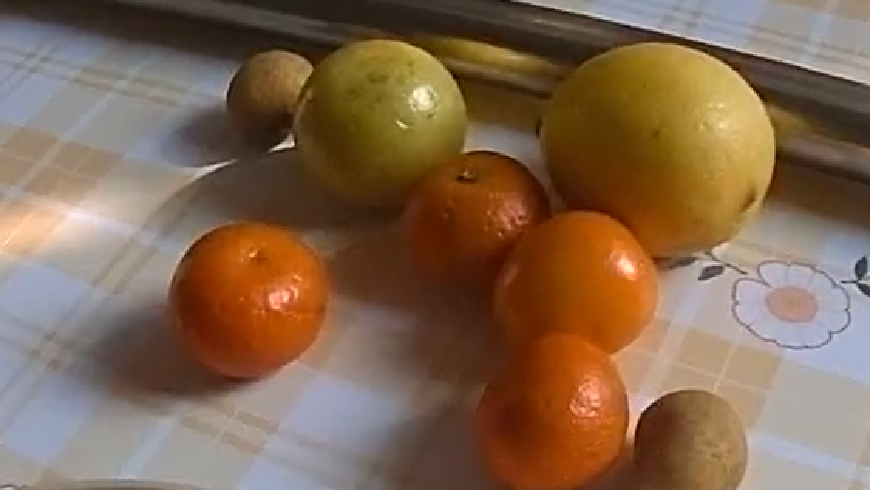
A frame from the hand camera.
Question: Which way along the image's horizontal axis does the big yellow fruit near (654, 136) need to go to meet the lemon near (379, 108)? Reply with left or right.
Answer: left

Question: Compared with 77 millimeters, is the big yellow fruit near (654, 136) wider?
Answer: nope

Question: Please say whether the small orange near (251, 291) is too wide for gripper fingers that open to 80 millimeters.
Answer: nope

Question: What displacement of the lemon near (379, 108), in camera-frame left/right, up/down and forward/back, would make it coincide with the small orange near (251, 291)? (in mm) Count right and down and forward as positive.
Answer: (-26, 50, -31)

